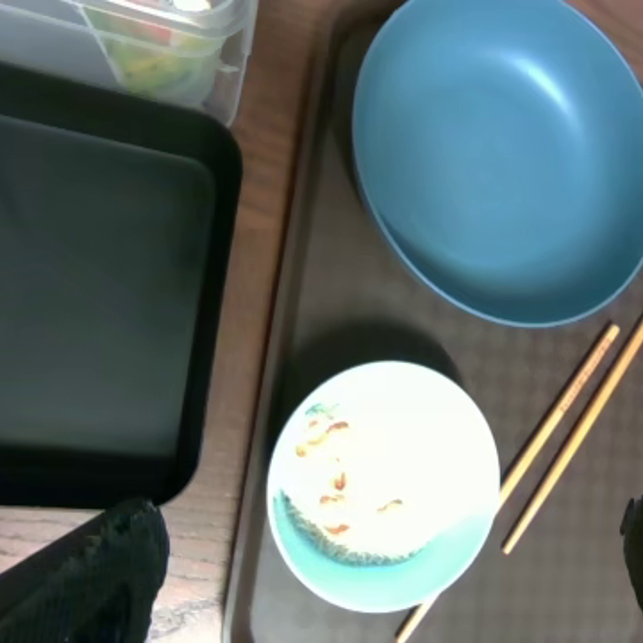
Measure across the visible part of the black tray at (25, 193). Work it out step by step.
True size ≈ 19.2 cm
Edge pixels: (13, 504), (28, 72)
Size in the image = √((28 − 13)² + (504 − 72)²) = 432 px
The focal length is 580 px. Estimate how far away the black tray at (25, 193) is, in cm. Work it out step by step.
Depth = focal length × true size ÷ size in the image = 580 × 19.2 ÷ 432 = 25.8 cm
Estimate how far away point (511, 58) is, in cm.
36.9
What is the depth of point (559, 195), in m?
0.381
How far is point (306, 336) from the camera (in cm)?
32.2
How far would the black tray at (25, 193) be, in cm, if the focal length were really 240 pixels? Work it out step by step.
Depth = focal length × true size ÷ size in the image = 240 × 19.2 ÷ 432 = 10.7 cm
